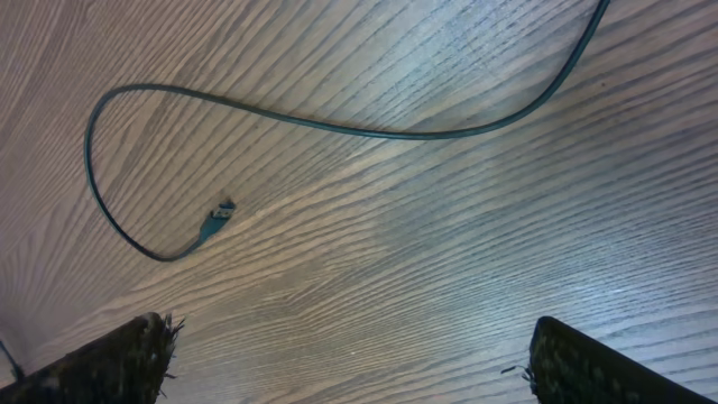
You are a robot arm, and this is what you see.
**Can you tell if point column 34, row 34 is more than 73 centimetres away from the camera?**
no

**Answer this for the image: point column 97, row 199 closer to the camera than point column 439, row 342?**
no

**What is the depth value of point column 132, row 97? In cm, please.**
29.5

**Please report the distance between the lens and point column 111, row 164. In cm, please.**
33.6

